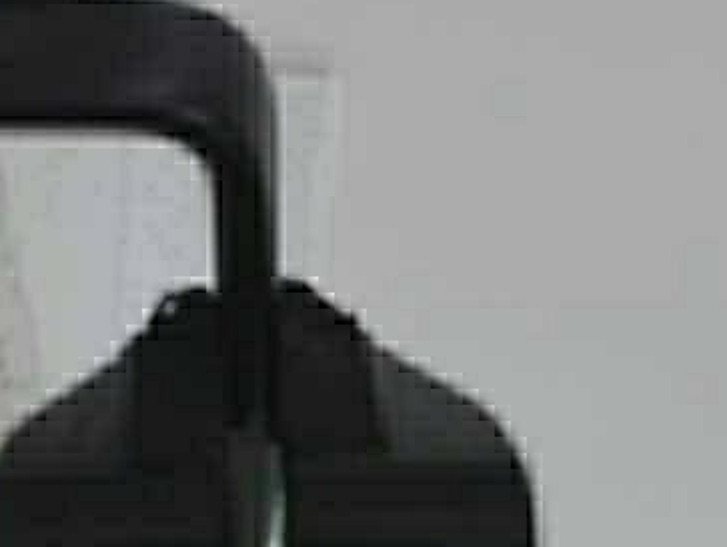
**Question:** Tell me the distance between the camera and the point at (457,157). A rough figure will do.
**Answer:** Around 56 centimeters

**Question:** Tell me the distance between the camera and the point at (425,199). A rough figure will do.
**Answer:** Around 56 centimeters

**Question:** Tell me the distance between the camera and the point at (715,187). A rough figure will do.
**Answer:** Around 54 centimeters

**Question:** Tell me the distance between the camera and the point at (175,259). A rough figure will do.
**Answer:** Around 59 centimeters

